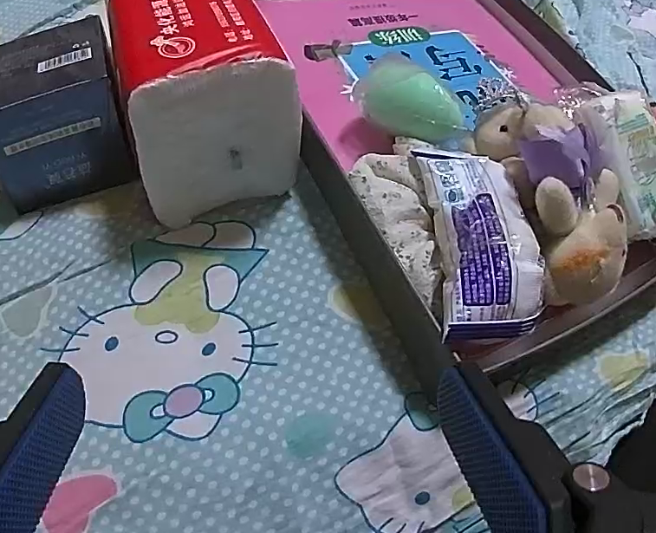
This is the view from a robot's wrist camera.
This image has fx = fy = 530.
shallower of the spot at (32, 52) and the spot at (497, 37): the spot at (32, 52)
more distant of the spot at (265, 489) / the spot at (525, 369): the spot at (525, 369)
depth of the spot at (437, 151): 265 millimetres
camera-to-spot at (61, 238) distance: 248 millimetres
